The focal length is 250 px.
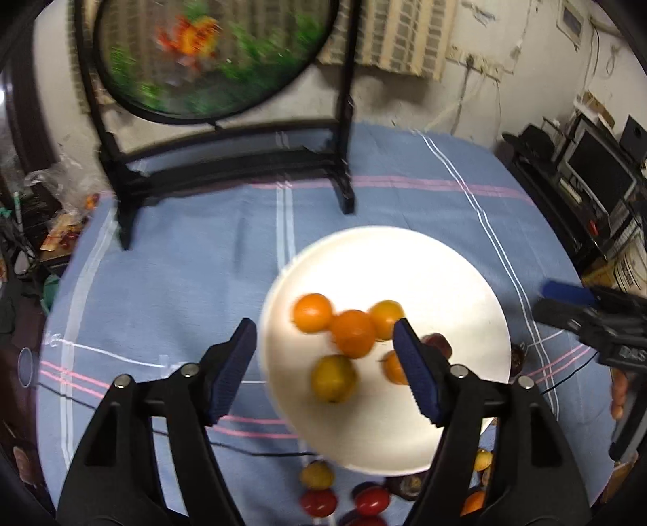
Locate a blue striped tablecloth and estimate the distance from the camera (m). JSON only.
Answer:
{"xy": [182, 262], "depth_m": 0.270}

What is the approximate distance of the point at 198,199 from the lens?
33.9 cm

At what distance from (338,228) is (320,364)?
190mm

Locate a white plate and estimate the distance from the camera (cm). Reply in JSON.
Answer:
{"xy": [404, 262], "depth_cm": 27.7}

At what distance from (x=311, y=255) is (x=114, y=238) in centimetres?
31.0

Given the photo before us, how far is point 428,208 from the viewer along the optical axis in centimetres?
34.6

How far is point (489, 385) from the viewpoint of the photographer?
6.7cm

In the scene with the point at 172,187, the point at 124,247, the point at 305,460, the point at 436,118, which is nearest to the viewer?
the point at 305,460

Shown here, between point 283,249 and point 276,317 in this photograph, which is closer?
point 276,317

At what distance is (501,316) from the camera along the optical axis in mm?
219

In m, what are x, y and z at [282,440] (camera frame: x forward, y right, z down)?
(0.172, -0.035, 0.162)

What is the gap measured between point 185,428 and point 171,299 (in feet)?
0.774

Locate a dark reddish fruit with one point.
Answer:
[439, 342]

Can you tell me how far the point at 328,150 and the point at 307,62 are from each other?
5.48 inches

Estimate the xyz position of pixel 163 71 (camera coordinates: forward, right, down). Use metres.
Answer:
(0.182, -0.185, -0.216)

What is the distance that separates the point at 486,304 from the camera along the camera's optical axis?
235 millimetres

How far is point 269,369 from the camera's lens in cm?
18.4

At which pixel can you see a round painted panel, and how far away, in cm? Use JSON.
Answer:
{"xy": [210, 60], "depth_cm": 19.5}

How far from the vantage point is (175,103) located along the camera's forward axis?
0.728 ft

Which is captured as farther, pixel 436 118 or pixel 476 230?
pixel 436 118

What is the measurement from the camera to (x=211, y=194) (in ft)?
1.138
